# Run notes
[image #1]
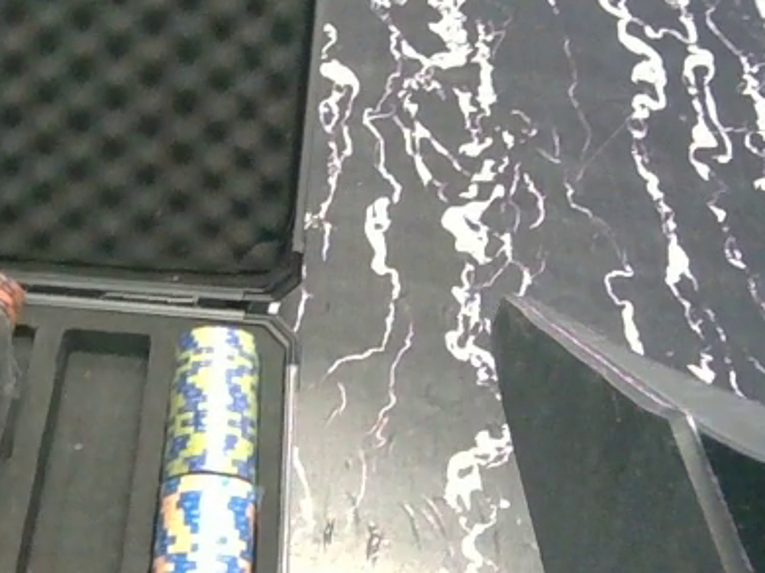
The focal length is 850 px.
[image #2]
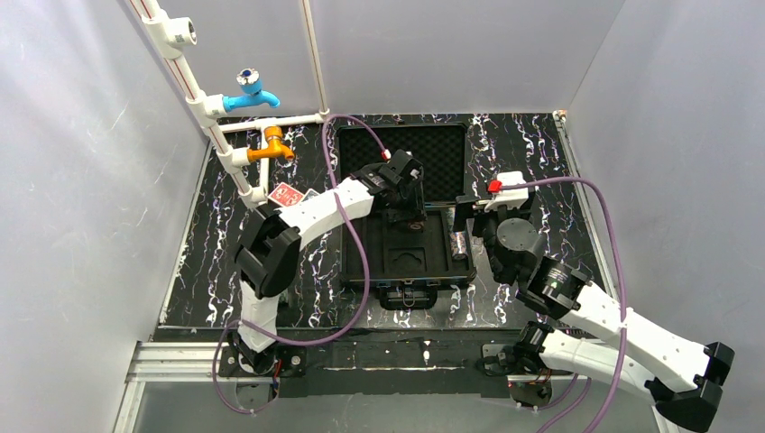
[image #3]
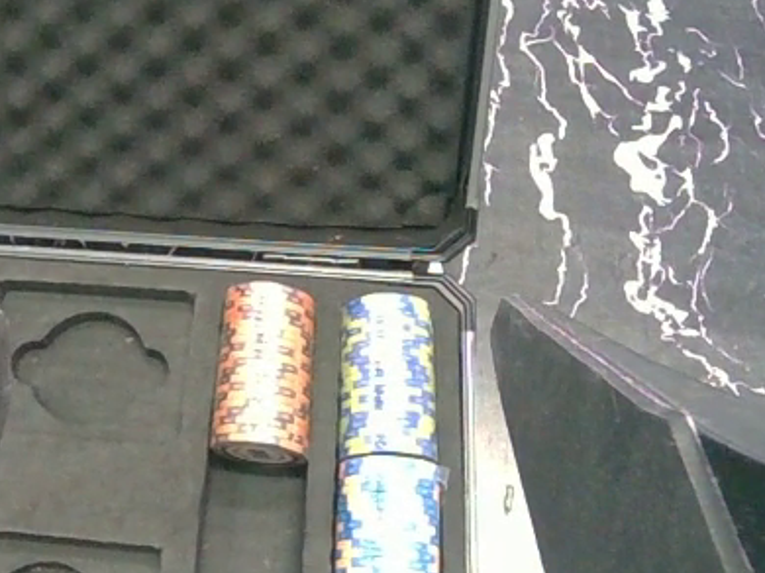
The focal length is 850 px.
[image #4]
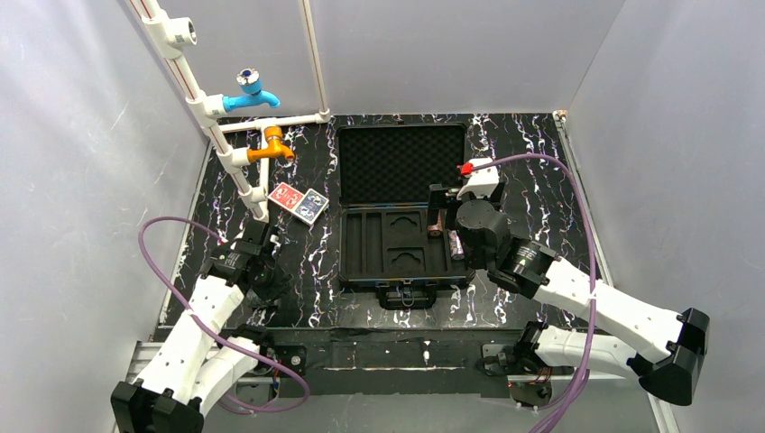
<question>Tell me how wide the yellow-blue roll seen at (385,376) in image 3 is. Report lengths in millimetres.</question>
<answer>About 36 mm.</answer>
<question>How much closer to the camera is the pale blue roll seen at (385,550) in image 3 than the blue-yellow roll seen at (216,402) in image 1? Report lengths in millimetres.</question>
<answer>53 mm.</answer>
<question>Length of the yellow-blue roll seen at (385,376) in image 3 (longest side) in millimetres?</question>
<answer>About 65 mm.</answer>
